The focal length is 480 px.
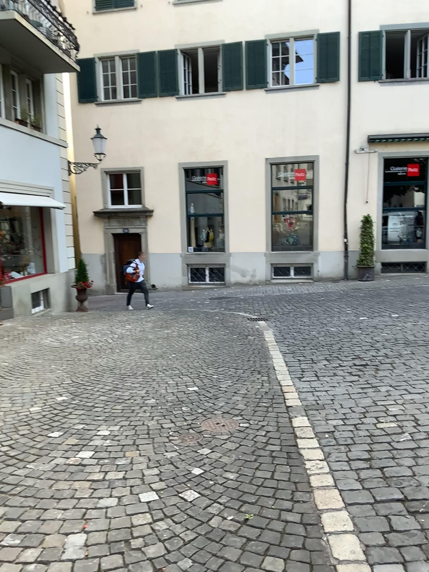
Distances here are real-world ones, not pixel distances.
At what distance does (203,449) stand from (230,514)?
82 centimetres

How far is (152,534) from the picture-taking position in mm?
2307

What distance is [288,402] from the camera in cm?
420

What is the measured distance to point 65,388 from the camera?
15.6 feet

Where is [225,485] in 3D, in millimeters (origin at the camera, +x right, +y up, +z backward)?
(60, -1175, -2785)

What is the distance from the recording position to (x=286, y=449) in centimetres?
326

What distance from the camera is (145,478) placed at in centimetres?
287

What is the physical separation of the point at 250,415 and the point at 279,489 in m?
1.19

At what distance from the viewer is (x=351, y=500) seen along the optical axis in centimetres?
256

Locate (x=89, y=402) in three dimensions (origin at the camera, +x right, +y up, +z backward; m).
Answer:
(-1.15, -1.07, -4.32)

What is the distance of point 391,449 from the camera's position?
10.4 feet

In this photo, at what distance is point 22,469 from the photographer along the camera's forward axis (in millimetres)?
3039

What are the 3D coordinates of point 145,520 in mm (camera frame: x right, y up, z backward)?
(-357, -1201, -2416)

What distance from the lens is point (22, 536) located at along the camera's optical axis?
2311mm
